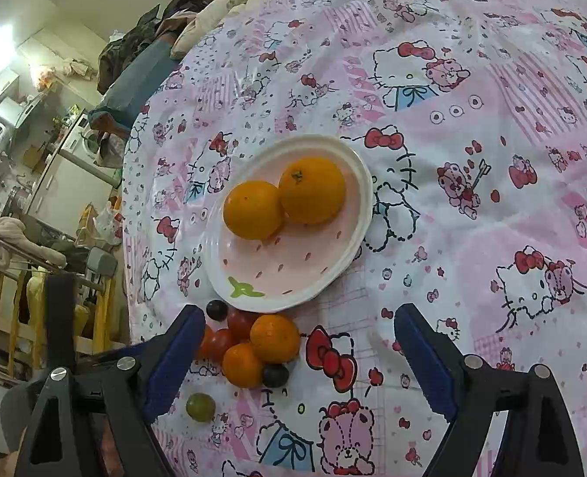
Q1. I want to know how far pixel column 141, row 286 is from the camera.
A1. 34.7 cm

Q2. Tell me: pixel column 522, row 167 or the pink plate at column 240, row 281, which is nearer the camera?
A2. pixel column 522, row 167

Q3. Depth check: which is nearer the camera, pixel column 455, row 137 or pixel column 67, row 250?
A3. pixel column 455, row 137

Q4. Find the distance between pixel column 452, row 76 and the camera.
A4. 21.2 cm

